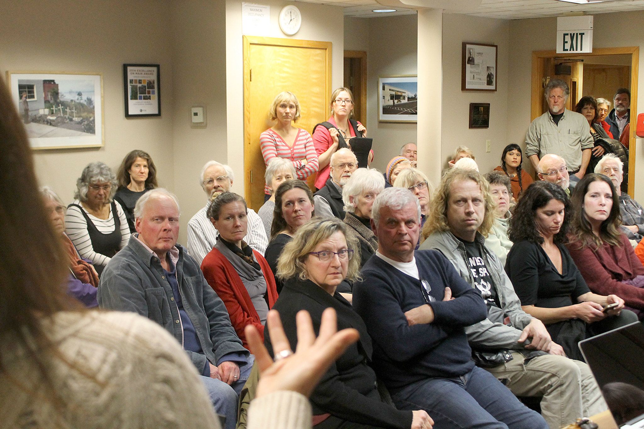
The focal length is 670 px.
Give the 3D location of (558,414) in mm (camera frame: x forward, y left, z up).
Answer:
(2846, -1002, -846)

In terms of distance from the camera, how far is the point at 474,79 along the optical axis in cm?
791

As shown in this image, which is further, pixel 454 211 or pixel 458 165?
pixel 458 165

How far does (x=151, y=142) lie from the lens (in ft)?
19.5

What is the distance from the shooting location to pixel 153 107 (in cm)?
596

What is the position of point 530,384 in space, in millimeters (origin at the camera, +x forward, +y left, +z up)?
(2893, -898, -731)

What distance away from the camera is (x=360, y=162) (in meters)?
6.24

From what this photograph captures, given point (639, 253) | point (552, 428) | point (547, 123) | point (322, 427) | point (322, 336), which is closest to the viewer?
point (322, 336)

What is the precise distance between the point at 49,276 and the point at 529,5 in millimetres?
7126

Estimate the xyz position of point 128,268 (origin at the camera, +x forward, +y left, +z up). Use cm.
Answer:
(267, 77, -22)

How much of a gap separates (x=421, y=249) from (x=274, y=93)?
11.1 feet

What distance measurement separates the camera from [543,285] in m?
3.39

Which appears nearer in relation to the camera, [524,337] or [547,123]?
[524,337]

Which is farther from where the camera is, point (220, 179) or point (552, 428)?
point (220, 179)

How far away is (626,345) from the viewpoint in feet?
6.79

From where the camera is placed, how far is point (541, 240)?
343cm

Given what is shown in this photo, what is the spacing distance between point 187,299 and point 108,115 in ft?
10.6

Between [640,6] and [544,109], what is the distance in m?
1.66

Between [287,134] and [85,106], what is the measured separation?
5.61 feet

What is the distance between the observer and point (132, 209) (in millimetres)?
5227

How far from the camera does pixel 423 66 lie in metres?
5.86

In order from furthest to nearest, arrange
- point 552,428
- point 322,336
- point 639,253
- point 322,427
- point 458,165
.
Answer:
point 458,165, point 639,253, point 552,428, point 322,427, point 322,336

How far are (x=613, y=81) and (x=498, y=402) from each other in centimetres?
1118
